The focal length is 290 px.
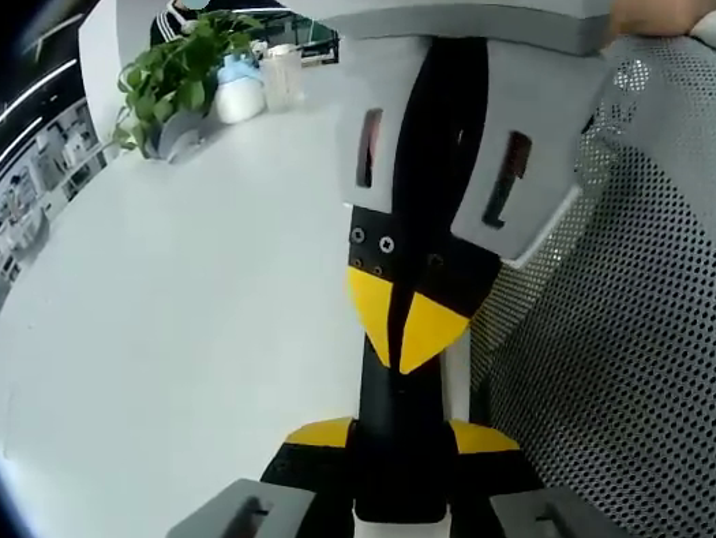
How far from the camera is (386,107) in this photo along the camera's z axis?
0.083 meters

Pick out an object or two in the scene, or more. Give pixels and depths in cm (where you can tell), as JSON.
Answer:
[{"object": "white bench", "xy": [157, 309], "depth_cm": 19.8}, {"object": "leafy plant", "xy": [179, 70]}]

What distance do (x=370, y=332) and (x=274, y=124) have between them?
46.6 centimetres

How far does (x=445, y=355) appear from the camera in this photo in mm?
142

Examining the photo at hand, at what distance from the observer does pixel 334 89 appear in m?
0.620

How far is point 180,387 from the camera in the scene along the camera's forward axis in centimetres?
15.1

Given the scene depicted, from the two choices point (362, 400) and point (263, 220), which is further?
point (263, 220)

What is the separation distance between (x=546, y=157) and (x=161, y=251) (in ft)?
1.048

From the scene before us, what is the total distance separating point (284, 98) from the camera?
19.70 inches

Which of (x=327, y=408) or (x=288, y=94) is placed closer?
(x=327, y=408)

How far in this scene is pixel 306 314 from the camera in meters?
0.179

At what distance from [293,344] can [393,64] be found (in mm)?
150

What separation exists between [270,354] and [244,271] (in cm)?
7.8

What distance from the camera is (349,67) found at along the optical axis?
8.1 cm

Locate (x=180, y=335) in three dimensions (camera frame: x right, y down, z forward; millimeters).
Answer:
(-132, 47, 179)

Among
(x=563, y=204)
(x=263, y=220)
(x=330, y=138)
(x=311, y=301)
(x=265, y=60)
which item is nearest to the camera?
(x=563, y=204)

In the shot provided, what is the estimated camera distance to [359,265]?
11.7 centimetres

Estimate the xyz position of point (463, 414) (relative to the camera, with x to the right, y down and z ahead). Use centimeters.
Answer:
(4.8, 7.0, 11.9)
